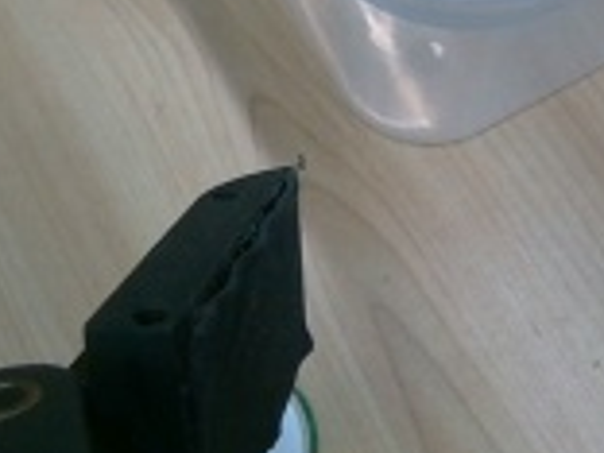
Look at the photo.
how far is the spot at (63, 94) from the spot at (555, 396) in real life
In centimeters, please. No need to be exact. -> 16 cm
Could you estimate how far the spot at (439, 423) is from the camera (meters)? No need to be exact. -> 0.22 m
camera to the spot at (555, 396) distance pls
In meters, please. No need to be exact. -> 0.22 m
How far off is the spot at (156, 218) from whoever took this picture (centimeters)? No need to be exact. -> 24 cm
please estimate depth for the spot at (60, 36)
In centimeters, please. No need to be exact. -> 25 cm
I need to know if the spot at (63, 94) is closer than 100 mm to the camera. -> no
